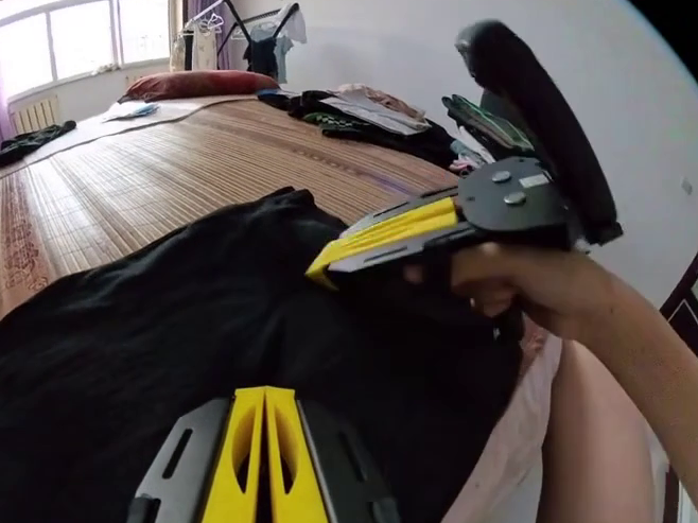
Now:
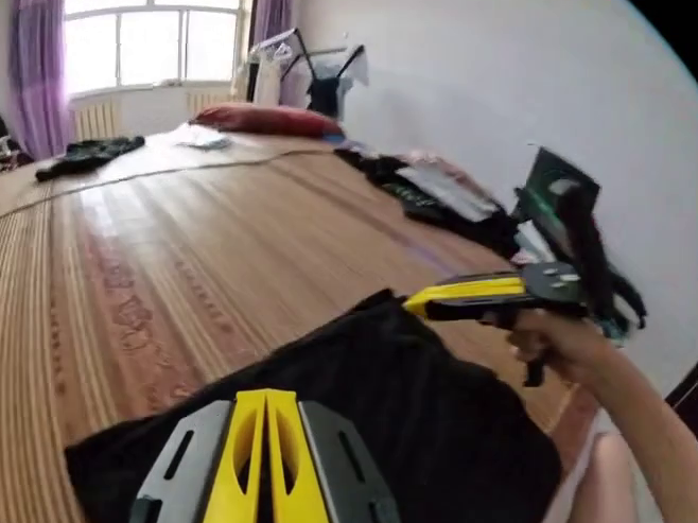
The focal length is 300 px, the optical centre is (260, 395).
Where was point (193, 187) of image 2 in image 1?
[114, 151]
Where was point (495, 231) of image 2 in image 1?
[430, 143]
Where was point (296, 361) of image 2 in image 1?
[165, 252]
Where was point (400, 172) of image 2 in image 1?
[322, 101]
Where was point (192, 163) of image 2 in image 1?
[113, 131]
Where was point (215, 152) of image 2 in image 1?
[140, 119]
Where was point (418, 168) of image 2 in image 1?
[342, 97]
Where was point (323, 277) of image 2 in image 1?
[222, 190]
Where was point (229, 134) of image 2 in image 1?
[157, 102]
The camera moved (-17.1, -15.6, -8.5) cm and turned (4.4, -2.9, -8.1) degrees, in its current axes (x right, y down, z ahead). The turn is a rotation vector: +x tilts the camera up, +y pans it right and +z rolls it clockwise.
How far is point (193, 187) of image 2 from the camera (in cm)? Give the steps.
In image 1: (114, 151)
Lens distortion: too large to triangulate
Depth ≈ 121.4 cm
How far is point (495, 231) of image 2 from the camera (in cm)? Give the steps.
In image 1: (430, 143)
Lens distortion: too large to triangulate
Depth ≈ 112.2 cm
